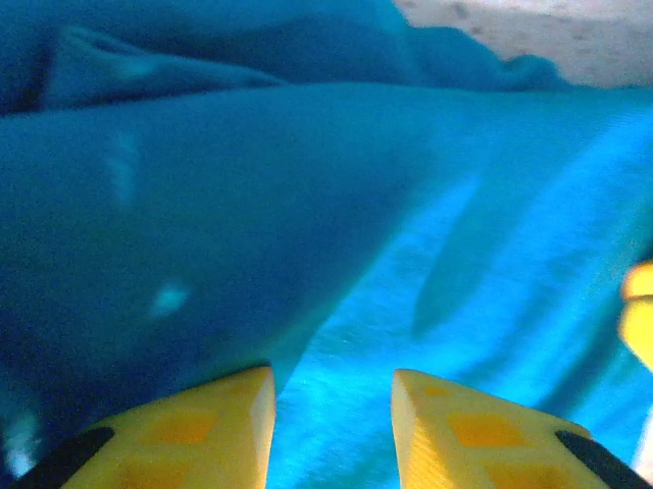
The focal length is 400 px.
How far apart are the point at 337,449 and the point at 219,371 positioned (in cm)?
4.7

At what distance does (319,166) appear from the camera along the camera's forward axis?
0.273 feet

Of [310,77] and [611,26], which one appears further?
[611,26]

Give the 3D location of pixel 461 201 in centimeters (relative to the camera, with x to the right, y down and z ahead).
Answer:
(3.5, -1.1, 10.3)

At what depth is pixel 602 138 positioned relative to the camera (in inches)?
4.45

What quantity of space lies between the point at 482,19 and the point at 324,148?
6.3 cm

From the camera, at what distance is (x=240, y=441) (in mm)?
64

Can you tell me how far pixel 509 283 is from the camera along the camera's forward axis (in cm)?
12.0

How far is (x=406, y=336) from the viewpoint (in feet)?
0.356

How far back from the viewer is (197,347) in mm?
83

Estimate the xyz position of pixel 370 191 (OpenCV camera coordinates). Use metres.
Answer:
(0.010, -0.012, 0.090)

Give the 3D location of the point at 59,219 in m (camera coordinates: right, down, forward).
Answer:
(-0.045, -0.004, 0.066)

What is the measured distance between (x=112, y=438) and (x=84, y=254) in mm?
31

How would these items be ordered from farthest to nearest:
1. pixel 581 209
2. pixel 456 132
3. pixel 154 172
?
pixel 581 209, pixel 456 132, pixel 154 172

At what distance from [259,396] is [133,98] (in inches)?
2.36

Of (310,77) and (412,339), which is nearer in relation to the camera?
(310,77)

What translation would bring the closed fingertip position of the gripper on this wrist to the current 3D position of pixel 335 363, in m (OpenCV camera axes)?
(0.001, -0.003, 0.009)

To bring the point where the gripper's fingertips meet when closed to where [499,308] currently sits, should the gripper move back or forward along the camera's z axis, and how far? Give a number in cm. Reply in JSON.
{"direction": "forward", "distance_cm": 2.8}

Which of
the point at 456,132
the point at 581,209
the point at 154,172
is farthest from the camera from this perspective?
the point at 581,209

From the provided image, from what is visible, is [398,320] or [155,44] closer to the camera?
[155,44]

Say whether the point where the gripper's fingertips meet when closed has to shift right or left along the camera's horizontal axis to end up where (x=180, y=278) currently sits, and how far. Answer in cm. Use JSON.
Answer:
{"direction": "left", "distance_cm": 2.9}

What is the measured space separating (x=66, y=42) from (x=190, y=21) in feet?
0.070

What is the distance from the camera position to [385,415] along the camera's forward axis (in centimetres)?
11.4

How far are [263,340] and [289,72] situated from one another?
59 millimetres

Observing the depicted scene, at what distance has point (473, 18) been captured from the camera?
105 mm

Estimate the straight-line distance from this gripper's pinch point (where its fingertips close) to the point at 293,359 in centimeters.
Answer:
1.2

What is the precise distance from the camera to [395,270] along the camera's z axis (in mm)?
101
